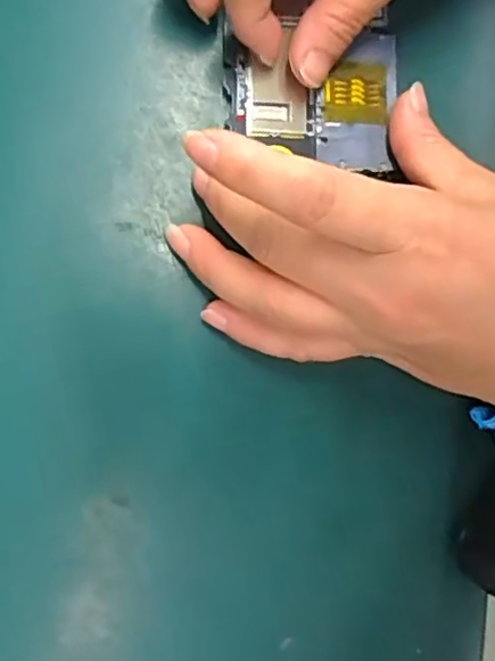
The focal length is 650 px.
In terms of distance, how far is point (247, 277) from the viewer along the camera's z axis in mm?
223

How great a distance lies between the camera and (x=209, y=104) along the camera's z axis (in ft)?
0.822

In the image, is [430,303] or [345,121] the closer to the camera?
[430,303]

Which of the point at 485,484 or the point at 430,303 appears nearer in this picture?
the point at 430,303

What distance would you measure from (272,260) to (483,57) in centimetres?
13.4

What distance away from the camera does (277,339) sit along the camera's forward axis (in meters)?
0.232

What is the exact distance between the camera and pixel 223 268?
0.226m

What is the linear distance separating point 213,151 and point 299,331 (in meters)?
0.071

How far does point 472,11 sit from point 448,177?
3.40 inches

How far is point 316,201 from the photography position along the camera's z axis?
0.184m

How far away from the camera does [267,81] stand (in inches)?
9.82

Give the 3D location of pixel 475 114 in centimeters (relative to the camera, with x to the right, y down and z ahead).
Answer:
(8.9, -8.7, 26.1)

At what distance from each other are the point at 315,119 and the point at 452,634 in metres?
0.201

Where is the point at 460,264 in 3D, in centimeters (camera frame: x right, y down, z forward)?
(6.0, -2.0, 19.5)

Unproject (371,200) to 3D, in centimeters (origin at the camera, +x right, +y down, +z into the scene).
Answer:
(3.5, -3.8, 18.8)

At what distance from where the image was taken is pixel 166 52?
251mm

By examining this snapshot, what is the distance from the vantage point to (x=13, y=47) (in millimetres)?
286

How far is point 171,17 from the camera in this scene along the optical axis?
254 millimetres

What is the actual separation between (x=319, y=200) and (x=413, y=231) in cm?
2.9

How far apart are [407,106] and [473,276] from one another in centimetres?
8.3
